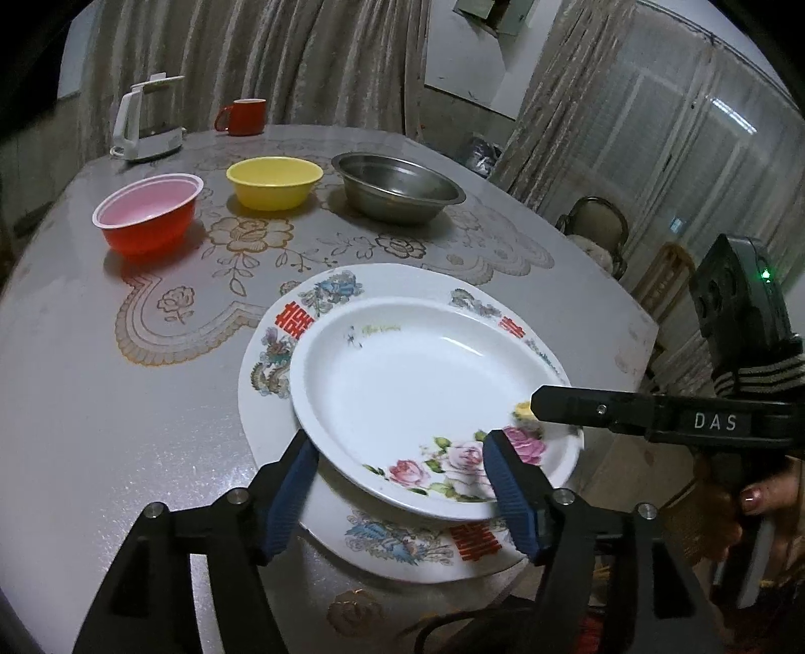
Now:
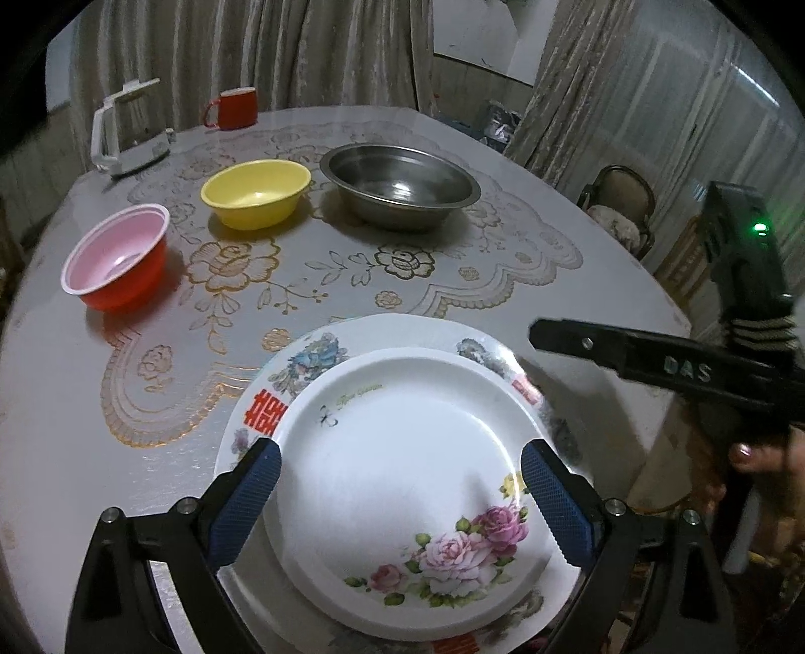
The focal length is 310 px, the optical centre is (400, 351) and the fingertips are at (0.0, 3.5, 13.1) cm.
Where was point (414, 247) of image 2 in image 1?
[408, 237]
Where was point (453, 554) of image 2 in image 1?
[475, 460]
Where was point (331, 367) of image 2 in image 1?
[350, 296]
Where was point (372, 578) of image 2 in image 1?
[390, 471]
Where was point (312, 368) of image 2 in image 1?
[333, 293]
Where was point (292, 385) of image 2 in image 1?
[317, 303]
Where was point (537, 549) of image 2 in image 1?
[558, 461]
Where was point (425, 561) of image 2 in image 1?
[447, 462]
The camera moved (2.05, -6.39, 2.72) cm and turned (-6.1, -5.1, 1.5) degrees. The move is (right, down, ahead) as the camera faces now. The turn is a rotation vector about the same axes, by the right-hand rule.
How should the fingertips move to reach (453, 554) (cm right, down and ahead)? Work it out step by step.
In image 1: (475, 460)
Lens distortion: too large to triangulate
Depth ≈ 13.3 cm
Right of the camera ≈ 2.7 cm
Down from the camera ≈ 10.4 cm
Offset = (right, down, depth) - fingertips = (2.7, 10.4, 13.3) - (0.0, 3.5, 13.1) = (2.7, 6.9, 0.2) cm
If I closed now, would that point be between the fingertips? no
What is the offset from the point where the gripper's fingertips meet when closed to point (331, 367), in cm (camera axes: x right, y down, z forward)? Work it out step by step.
In image 1: (350, 296)
Lens distortion: small
With the camera's turn undone = (350, 296) rotated by (6.1, 5.1, -1.5) degrees = (375, 263)
Shift in y = 263 - 367 = -104 px
Pixels from centre = 263 - 351 = -88 px
Depth = (focal length × move down - pixels from centre × move ahead) / shift = (310 × (-6.39) - (-88) × 2.72) / (-104) = (-1980.9 - (-239.36)) / (-104) = -1741.54 / (-104) = 16.7 cm
Right of the camera = (x - centre x) × depth / focal length = (331 - 400) × 16.7 / 310 = -3.7 cm
Down from the camera = (y - centre y) × depth / focal length = (367 - 351) × 16.7 / 310 = 0.9 cm
Offset = (right, down, depth) - fingertips = (-3.7, 0.9, 16.7) - (0.0, 3.5, 13.1) = (-3.7, -2.6, 3.6) cm
If I closed now, would that point be between the fingertips? no
